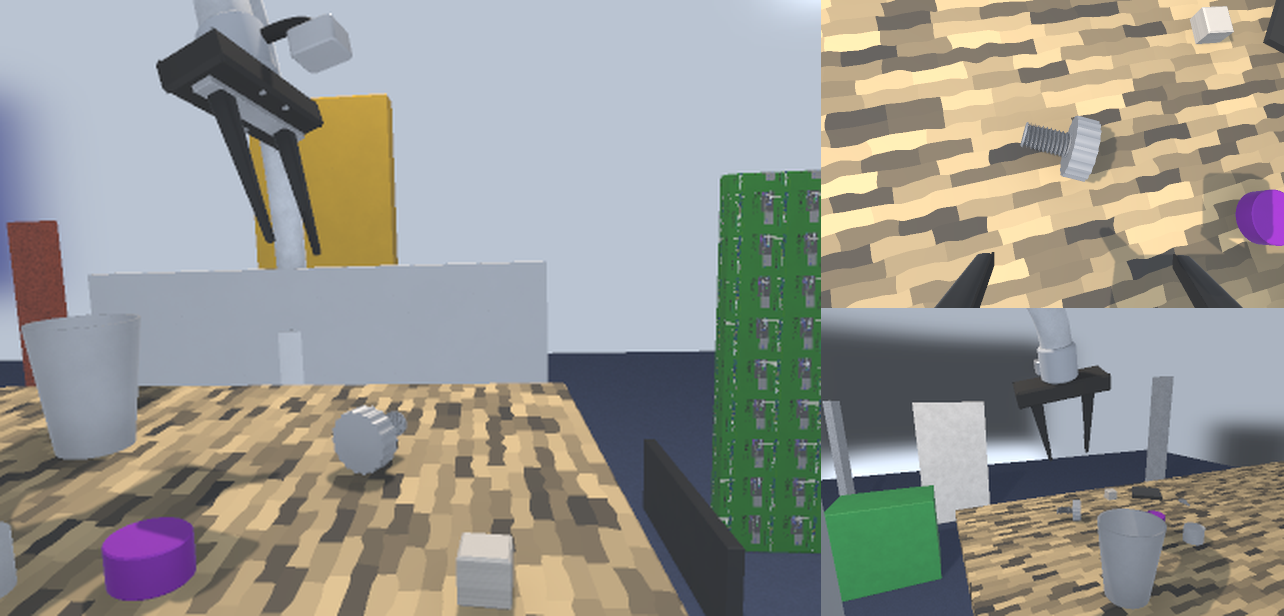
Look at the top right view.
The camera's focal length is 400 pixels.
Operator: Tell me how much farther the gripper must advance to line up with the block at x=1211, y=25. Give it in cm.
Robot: 22.4
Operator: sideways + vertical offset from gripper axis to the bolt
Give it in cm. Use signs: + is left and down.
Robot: 0.3, -1.4
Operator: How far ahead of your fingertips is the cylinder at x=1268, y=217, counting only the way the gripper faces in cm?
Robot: 17.2
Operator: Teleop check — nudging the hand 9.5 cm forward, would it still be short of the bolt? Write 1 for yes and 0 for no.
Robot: 1
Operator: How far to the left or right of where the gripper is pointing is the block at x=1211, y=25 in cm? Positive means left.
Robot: -12.5
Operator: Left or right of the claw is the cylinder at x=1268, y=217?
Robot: right
